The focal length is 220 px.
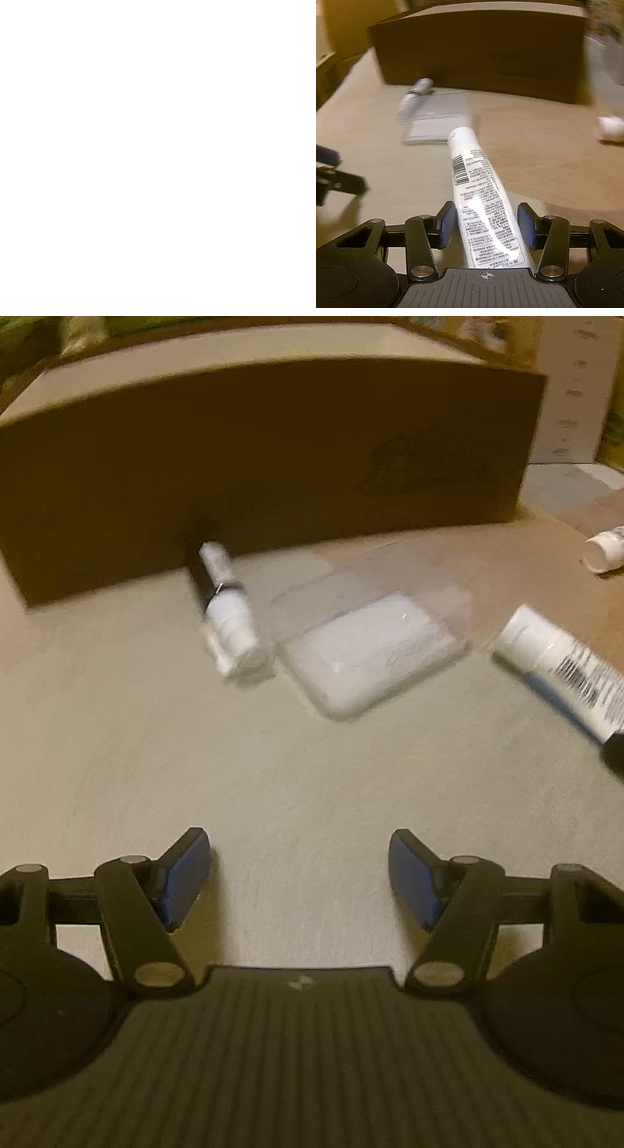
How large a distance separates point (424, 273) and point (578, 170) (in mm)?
173

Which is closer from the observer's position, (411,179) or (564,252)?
(564,252)

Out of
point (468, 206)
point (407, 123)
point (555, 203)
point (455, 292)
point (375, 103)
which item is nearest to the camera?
point (455, 292)

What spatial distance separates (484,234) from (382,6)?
1.969 metres

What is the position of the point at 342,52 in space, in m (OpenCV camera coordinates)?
(-1.205, -0.932, 1.653)

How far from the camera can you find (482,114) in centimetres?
26.6

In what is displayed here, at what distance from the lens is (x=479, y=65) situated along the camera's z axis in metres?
0.283

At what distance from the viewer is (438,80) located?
0.327 metres

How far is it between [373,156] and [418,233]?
0.182m

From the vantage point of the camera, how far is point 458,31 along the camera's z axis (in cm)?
25.7

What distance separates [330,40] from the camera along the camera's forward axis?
48.43 inches

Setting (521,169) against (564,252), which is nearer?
(564,252)

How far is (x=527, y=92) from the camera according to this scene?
0.283 meters

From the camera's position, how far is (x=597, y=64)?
35.9cm

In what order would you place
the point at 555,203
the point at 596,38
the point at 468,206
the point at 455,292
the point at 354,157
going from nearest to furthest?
the point at 455,292 < the point at 468,206 < the point at 555,203 < the point at 354,157 < the point at 596,38

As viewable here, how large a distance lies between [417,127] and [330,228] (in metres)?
0.155

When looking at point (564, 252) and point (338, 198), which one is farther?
point (338, 198)

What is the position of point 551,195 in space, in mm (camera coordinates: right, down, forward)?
(67, 35, 172)

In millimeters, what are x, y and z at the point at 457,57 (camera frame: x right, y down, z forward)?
(-19, -134, 286)

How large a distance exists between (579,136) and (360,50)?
205.5 cm

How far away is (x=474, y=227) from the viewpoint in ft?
0.388

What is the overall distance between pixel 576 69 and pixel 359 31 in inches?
77.91

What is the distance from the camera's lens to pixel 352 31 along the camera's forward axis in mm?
1533
